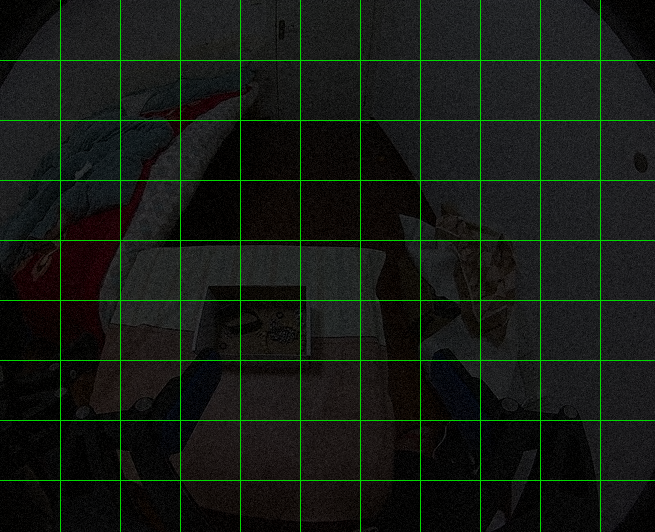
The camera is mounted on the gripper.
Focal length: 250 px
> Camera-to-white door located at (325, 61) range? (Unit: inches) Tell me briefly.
Maybe 61.7 in.
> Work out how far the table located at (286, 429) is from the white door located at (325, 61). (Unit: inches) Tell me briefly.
Roughly 95.2 in.
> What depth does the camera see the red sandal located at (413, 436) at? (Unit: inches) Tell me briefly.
Roughly 26.3 in from the viewpoint.
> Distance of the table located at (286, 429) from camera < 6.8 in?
Nope
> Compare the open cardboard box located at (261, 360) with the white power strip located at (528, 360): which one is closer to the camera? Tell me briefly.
That would be the open cardboard box.
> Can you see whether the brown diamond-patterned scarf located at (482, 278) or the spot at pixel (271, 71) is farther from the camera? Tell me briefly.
The spot at pixel (271, 71) is deeper.
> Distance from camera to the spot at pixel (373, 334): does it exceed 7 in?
Yep
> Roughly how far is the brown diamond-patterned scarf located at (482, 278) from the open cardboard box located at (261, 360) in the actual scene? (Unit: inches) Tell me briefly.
That's roughly 27.6 in.
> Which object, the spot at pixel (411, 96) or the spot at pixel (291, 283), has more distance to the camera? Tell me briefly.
The spot at pixel (411, 96) is more distant.
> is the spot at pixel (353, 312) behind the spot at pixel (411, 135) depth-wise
Nope
